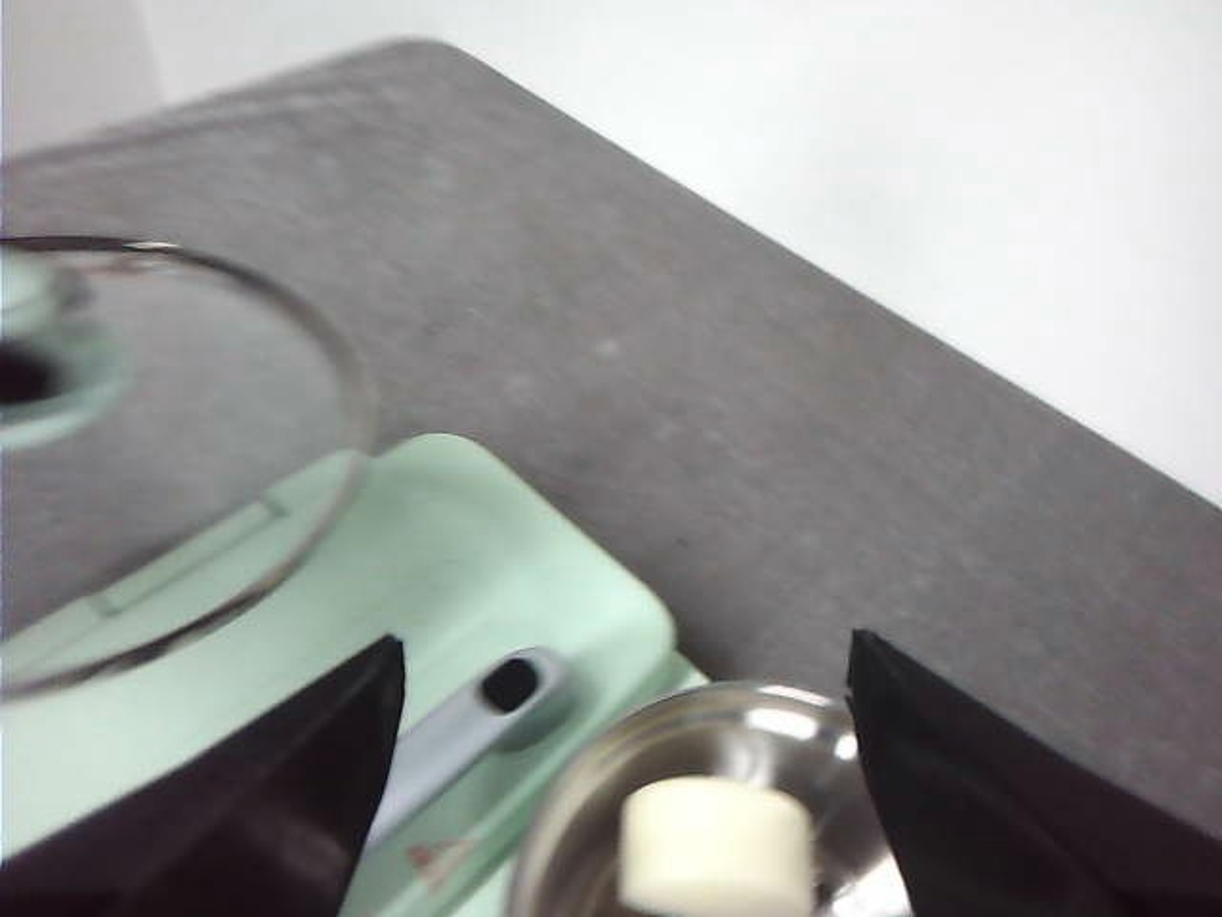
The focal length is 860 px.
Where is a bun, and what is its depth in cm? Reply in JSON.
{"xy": [711, 845], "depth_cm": 26.5}
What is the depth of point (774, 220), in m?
0.697
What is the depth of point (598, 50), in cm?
73.0
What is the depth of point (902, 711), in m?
0.100
